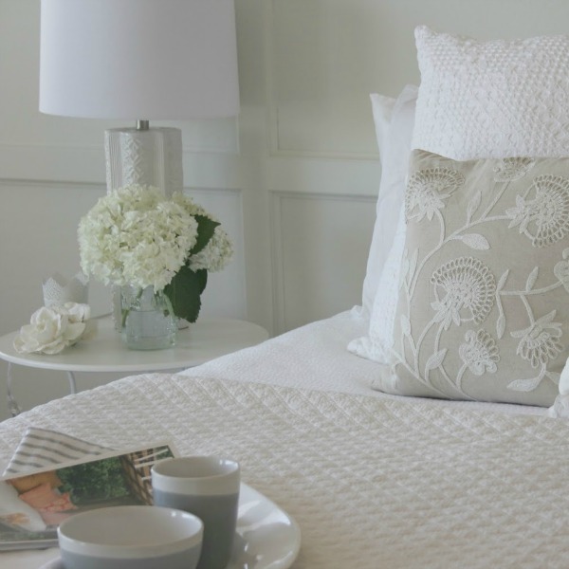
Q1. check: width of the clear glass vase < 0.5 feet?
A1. Yes.

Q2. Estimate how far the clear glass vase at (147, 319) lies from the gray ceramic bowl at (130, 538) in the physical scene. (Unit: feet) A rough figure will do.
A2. 4 feet.

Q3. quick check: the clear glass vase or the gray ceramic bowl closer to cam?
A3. The gray ceramic bowl.

